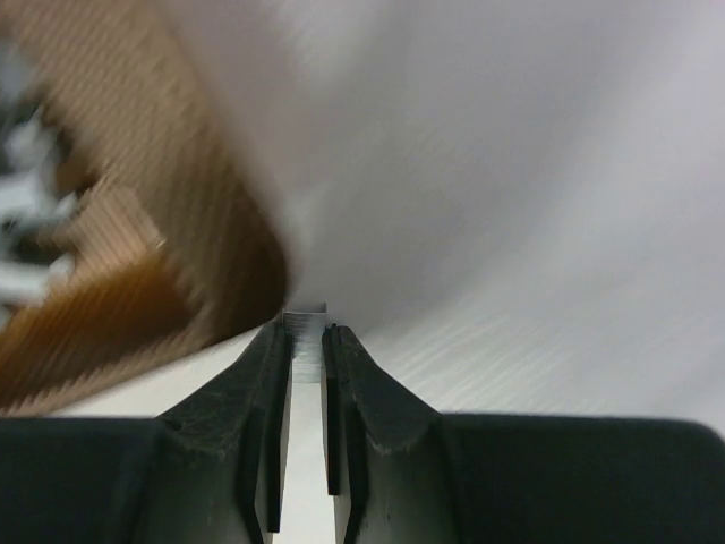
### From this vantage point, how far off is pixel x=557, y=249 in millimetres?
141

### how far away is pixel x=442, y=244 from the camera in this shot
Give it in millimetres.
137

### What's the spatial distance between pixel x=557, y=249 and pixel x=628, y=219 in millimetres?
19

